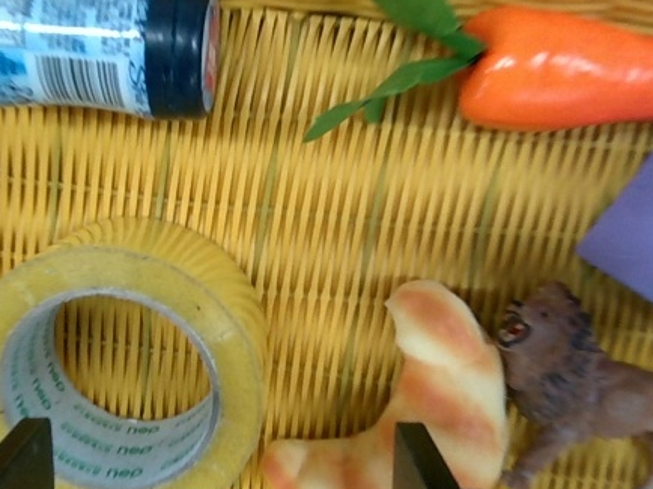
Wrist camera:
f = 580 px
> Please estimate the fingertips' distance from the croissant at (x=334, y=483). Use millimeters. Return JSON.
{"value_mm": 95}
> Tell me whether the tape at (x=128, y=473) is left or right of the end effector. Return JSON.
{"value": "left"}
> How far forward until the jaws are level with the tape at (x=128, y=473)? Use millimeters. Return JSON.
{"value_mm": 59}
